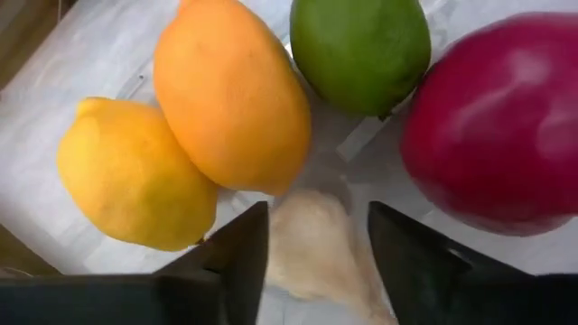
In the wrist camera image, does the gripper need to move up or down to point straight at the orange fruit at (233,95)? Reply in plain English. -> Up, toward the orange fruit at (233,95).
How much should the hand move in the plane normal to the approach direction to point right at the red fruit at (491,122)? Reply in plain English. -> Slide 4.5 cm to the right and 3.9 cm up.
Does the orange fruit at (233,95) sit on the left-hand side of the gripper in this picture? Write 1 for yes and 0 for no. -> 1
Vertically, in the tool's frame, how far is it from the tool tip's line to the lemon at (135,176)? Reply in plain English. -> Target offset 1.8 cm up.
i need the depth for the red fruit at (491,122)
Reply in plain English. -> Around 8.0 cm.
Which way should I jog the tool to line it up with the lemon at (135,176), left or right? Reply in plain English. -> Going by the photo, left.
